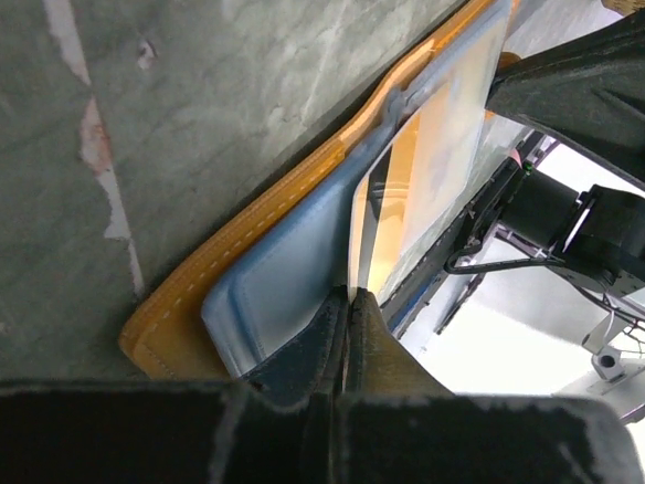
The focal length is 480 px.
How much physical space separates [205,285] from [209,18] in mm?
47

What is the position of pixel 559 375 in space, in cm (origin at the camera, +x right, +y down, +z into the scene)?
(61.3, 34.5, 117.0)

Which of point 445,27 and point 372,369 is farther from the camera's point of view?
point 445,27

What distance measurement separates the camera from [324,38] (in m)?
0.088

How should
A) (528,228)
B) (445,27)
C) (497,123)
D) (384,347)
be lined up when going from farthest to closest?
1. (528,228)
2. (497,123)
3. (445,27)
4. (384,347)

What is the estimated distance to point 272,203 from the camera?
0.096 m

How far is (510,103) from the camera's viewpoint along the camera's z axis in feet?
0.544

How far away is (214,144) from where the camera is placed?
0.262ft

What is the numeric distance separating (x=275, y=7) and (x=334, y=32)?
1.9cm

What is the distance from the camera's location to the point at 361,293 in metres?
0.134

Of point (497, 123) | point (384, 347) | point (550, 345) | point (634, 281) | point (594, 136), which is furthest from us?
point (550, 345)

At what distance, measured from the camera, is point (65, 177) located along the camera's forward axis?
0.201 feet

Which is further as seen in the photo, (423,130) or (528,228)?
(528,228)

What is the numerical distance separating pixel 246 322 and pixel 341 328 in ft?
0.068

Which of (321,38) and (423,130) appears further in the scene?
(423,130)

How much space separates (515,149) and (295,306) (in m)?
0.361

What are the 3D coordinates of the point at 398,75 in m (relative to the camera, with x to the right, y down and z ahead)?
(0.019, -0.041, 0.115)

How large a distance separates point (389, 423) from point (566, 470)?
0.038ft

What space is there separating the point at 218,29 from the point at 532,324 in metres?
1.215

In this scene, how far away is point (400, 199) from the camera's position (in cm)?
14.7

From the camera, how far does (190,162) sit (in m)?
0.078

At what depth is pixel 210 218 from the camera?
0.297 feet

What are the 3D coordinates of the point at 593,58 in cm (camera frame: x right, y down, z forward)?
(9.0, -6.1, 14.8)
